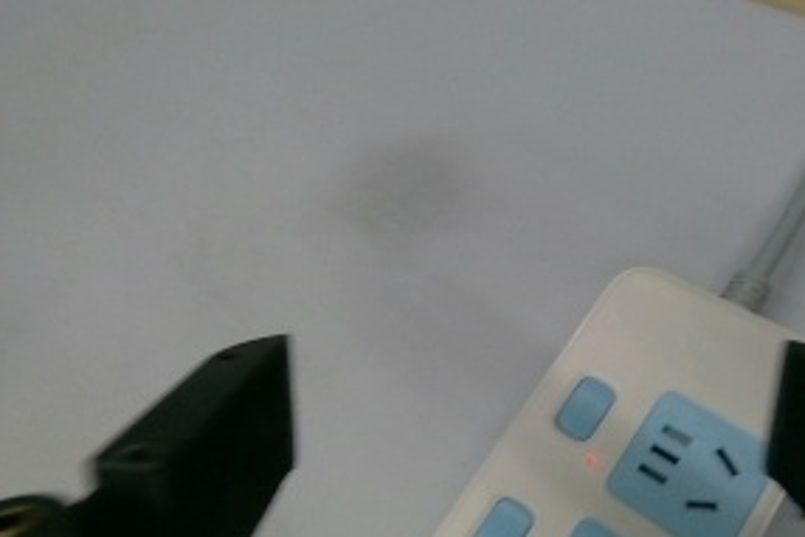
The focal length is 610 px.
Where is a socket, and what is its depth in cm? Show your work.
Position in the image: (688, 476)
Edge pixels: (661, 525), (725, 422)
Size in pixels = √((725 - 661)² + (525 - 422)²) = 121 px
Real size ≈ 3.2 cm
Distance = focal length · real size / size in pixels = 610 · 3.2 / 121 = 16.1 cm
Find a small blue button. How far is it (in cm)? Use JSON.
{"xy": [505, 527], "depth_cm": 16.2}
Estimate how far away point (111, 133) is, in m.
0.324
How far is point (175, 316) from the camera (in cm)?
25.8
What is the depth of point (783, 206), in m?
0.209
